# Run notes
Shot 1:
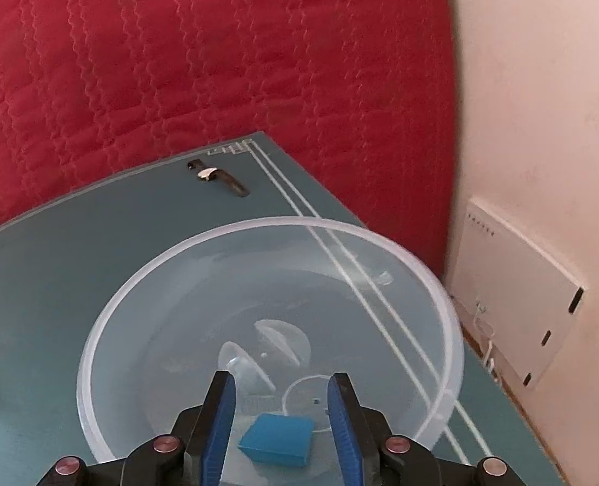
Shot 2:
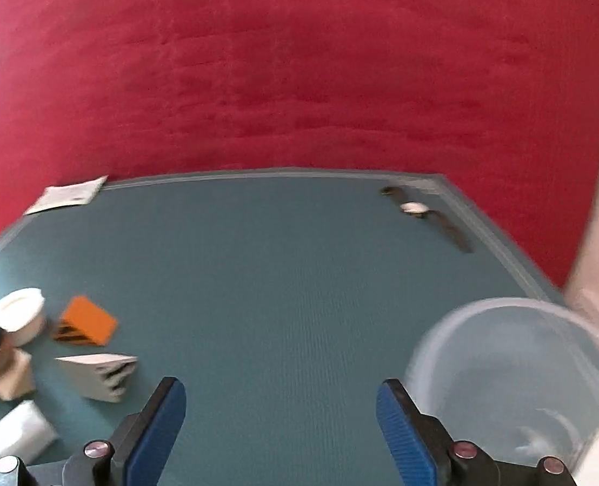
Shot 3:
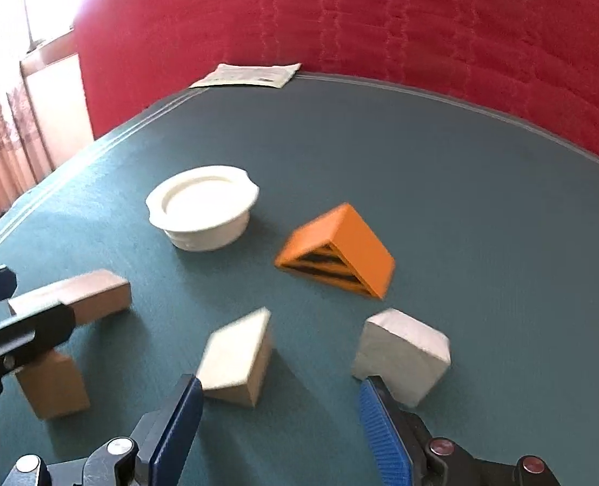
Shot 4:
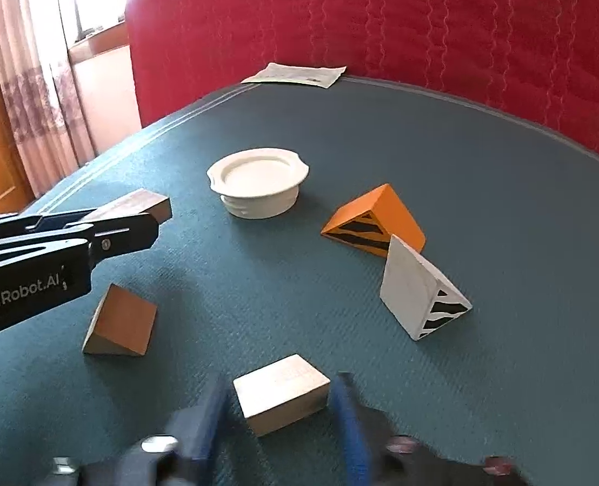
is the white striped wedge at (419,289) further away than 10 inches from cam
nope

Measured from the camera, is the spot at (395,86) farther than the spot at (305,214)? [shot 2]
yep

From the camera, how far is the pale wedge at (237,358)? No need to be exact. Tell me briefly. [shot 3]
Close to 5 inches.

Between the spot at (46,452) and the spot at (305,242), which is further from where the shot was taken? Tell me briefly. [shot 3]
That would be the spot at (305,242).

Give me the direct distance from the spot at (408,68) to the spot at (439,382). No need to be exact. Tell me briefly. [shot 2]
Best guess: 21 inches.

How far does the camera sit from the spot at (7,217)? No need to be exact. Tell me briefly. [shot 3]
The spot at (7,217) sits about 9 inches away.

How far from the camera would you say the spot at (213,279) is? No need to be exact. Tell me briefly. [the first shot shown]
Its depth is about 10 inches.

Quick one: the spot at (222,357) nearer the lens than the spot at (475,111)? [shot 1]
yep

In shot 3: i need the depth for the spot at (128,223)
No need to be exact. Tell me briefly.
8 inches.

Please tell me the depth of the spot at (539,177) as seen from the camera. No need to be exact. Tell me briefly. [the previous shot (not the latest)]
10 inches or so.

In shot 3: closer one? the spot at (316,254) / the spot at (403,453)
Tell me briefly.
The spot at (403,453) is nearer.

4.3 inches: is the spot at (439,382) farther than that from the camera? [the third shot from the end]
yep

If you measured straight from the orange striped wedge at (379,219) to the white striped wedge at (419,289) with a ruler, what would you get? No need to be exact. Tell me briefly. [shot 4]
Approximately 2 inches.

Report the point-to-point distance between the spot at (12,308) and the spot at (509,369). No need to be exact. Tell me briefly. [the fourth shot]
It's about 8 inches.

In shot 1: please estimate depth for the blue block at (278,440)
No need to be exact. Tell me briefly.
5 inches.

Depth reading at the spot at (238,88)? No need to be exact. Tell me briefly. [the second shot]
I'd say 21 inches.

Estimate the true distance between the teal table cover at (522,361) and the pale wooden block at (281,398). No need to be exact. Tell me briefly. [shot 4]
Best guess: 5 inches.

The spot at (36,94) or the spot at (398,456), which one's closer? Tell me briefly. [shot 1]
Pretty sure it's the spot at (398,456).

